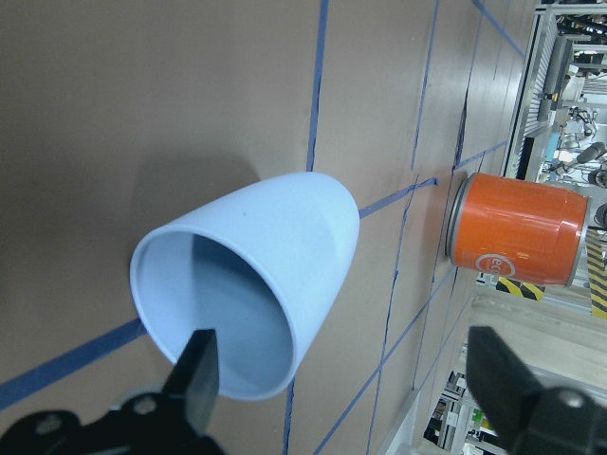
**Depth to point <223, 424>, please.**
27.6 cm

**I want to know how far point <406, 56> is from the camera.**
40.8 cm

**What is the distance between point <505, 347> and point <195, 50>, measured point to point?**
16.1 cm

